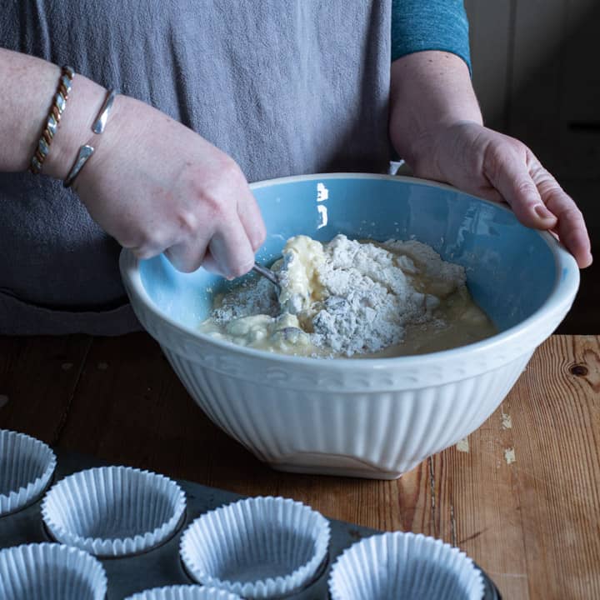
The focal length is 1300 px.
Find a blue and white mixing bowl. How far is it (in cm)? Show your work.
Location: (364, 391)
Edge pixels: (177, 374), (577, 281)
Size in pixels = sqrt((577 - 177)^2 + (374 - 281)^2) = 411 px
Real size: about 22.4 cm
Distance from the camera = focal length * real size / size in pixels = 1300 * 22.4 / 411 = 70.9 cm
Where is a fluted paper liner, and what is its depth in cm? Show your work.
Location: (404, 570)
Edge pixels: (332, 568), (479, 572)
Size in pixels = sqrt((479 - 332)^2 + (572 - 568)^2) = 147 px
Real size: about 7.4 cm
Distance from the camera = focal length * real size / size in pixels = 1300 * 7.4 / 147 = 65.4 cm
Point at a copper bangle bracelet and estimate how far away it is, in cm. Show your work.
Location: (52, 120)
Edge pixels: (33, 173), (71, 67)
Size in pixels = sqrt((71 - 33)^2 + (173 - 67)^2) = 113 px
Real size: about 6.0 cm
Distance from the camera = focal length * real size / size in pixels = 1300 * 6.0 / 113 = 69.0 cm
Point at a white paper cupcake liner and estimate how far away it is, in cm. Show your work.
Location: (257, 547)
Edge pixels: (182, 553), (328, 540)
Size in pixels = sqrt((328 - 182)^2 + (553 - 540)^2) = 147 px
Real size: about 7.7 cm
Distance from the camera = focal length * real size / size in pixels = 1300 * 7.7 / 147 = 68.1 cm
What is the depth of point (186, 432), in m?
0.790
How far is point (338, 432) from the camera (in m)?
0.688
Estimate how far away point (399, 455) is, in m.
0.710
